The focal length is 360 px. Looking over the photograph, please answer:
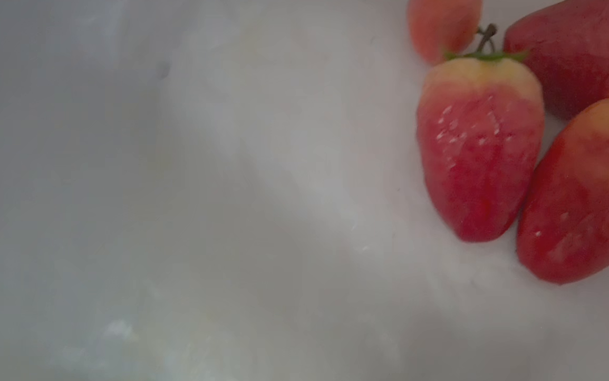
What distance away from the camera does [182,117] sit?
0.208 meters

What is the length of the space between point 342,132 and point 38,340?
0.166 metres

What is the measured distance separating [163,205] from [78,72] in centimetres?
9.3

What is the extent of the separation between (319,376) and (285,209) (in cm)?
7.4

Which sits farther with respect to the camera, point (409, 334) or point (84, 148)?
point (84, 148)

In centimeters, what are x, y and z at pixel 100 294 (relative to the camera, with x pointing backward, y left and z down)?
(-18.1, 9.2, 4.6)

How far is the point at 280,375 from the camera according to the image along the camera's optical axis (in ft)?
0.506

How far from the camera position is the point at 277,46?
21.4 cm

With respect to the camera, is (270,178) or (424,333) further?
(270,178)

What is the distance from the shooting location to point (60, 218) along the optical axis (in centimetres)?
19.8

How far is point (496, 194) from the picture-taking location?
0.435 feet

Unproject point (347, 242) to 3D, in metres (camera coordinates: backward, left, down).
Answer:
(-0.169, -0.022, 0.024)

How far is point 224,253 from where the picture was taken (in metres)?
0.178

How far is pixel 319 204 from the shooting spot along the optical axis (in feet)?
0.583

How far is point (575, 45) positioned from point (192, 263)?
0.197 metres

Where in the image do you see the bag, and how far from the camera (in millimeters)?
[98, 174], 204 millimeters

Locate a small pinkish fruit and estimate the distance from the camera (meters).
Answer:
(443, 10), 0.161 meters

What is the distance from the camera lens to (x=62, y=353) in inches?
6.89
